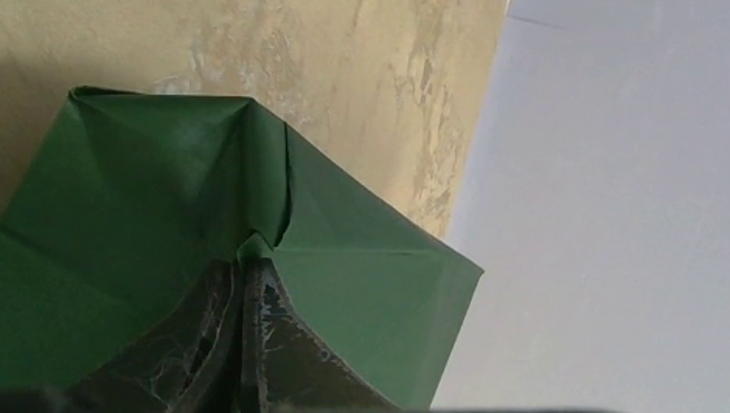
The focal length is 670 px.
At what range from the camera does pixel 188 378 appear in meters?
0.08

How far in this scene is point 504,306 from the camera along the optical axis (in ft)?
1.82

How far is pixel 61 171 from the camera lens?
0.18 m

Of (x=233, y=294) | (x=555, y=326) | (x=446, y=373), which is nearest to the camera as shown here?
(x=233, y=294)

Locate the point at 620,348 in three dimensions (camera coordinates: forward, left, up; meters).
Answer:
(0.517, -0.182, -0.101)

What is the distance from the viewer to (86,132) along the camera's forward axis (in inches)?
7.24

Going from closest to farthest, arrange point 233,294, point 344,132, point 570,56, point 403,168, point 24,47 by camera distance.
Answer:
point 233,294 → point 24,47 → point 344,132 → point 403,168 → point 570,56

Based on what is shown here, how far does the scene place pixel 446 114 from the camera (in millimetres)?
455

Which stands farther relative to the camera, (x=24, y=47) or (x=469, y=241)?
(x=469, y=241)

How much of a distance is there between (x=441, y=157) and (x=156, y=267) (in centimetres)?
32.4

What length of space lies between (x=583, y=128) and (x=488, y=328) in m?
0.18

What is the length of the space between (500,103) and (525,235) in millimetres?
103

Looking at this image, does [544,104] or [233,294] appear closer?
[233,294]

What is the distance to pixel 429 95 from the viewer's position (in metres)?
0.42

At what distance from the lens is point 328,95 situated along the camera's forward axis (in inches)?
12.63

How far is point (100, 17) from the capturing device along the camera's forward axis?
193mm

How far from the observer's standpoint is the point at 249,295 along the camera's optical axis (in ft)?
0.38

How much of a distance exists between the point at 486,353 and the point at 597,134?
19.6 centimetres

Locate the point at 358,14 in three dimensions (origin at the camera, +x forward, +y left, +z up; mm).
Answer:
(319, 4, 92)

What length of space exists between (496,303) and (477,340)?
3.7 cm

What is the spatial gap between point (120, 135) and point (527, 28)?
1.297 ft

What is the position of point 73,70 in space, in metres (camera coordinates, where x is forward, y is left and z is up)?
(0.191, 0.088, 0.041)
